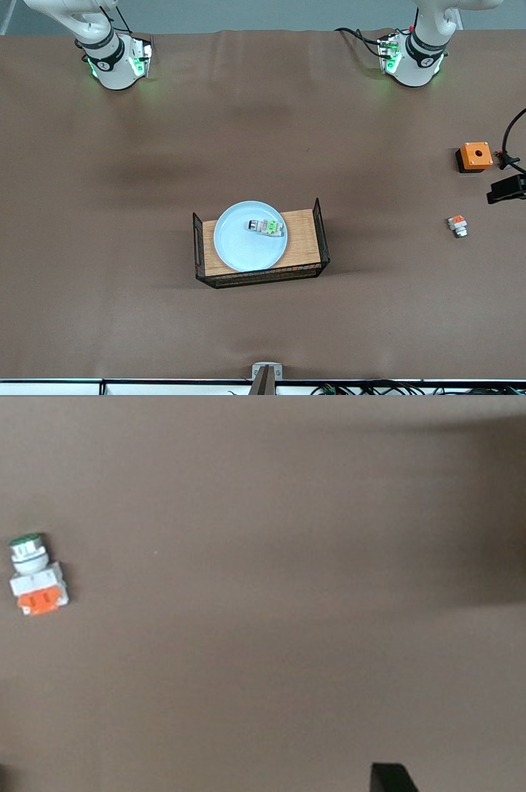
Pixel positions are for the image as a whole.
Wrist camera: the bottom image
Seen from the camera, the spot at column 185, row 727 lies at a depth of 61 cm.
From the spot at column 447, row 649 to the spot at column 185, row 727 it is 25 cm.
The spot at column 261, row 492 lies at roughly 55 cm from the camera.
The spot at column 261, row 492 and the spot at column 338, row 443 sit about 8 cm from each other.
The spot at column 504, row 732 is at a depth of 66 cm.
